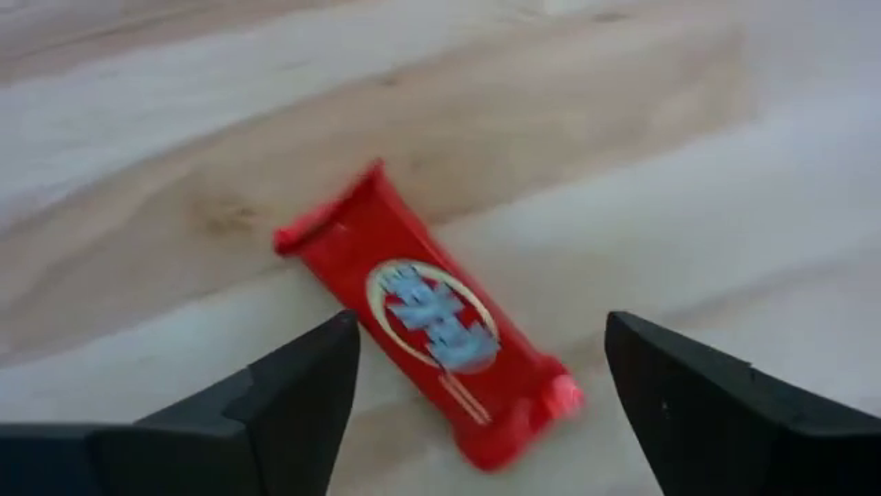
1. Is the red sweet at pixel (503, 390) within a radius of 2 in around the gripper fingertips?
yep
